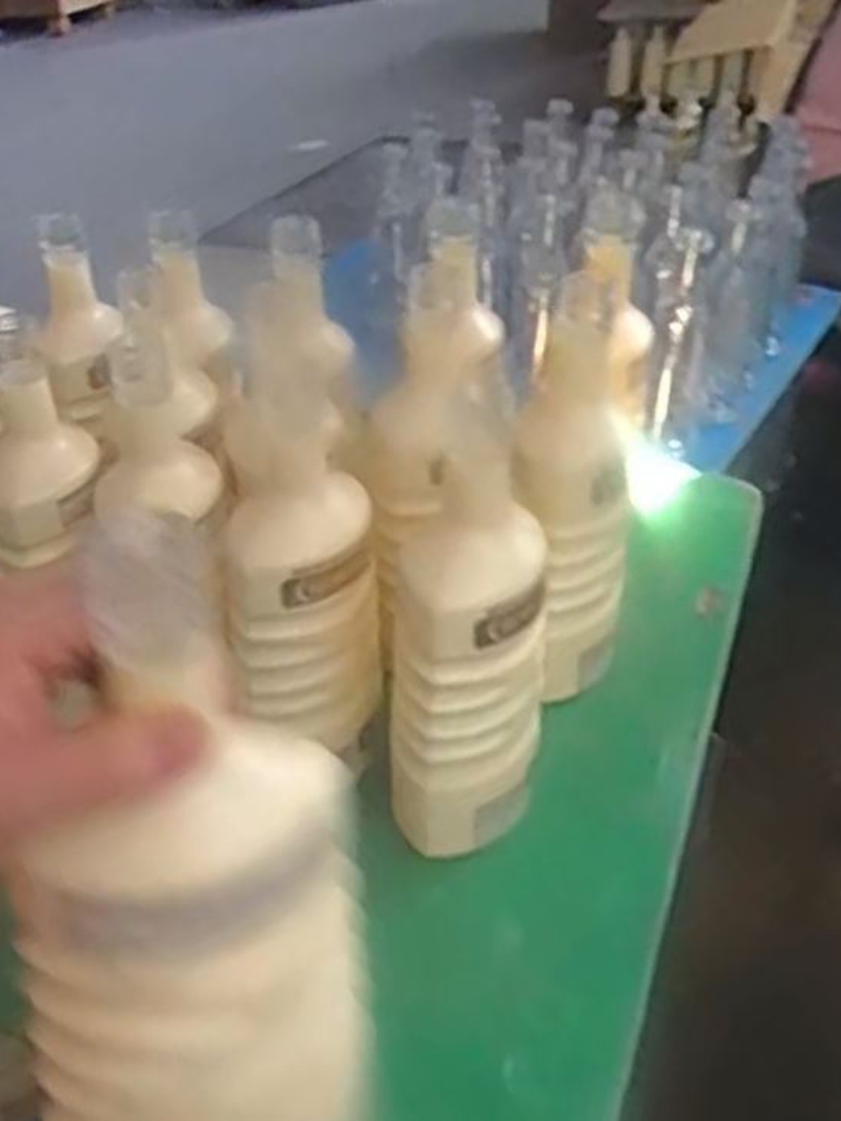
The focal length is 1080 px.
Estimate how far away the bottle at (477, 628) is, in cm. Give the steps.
Opposite edges: (474, 401), (456, 858)
Real size ≈ 23.4 cm
Apparent size = √((474 − 456)² + (858 − 401)²) = 457 px
Depth = focal length × real size ÷ apparent size = 1080 × 23.4 ÷ 457 = 55.3 cm
